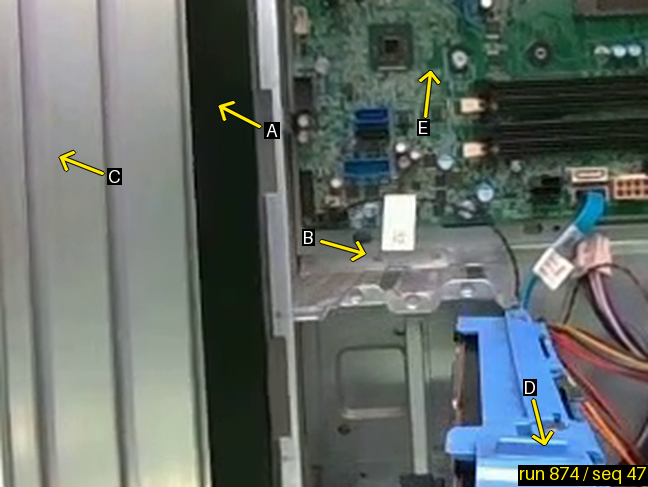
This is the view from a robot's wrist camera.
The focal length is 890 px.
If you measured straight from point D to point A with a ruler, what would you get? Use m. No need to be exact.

Roughly 0.17 m in a straight line.

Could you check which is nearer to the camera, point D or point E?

Point D is closer.

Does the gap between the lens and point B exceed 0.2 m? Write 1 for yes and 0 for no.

1

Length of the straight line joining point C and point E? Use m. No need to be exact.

Close to 0.19 m.

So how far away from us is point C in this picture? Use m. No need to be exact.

0.47 m from the camera.

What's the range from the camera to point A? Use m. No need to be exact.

Estimated at 0.28 m.

